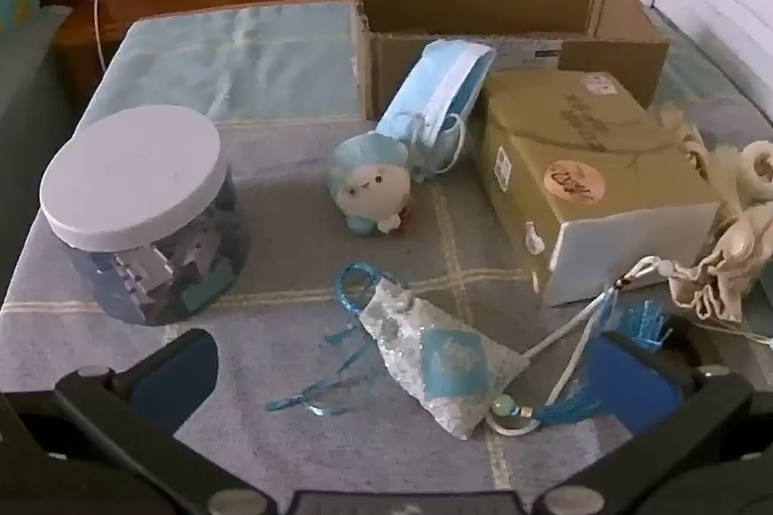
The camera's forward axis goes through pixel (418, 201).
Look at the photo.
Prompt: I need the 3D location of the small plush toy in the camera's coordinate frame (x right, y down, z forward). What is it in centimeters?
Response: (-2.0, -1.2, 30.1)

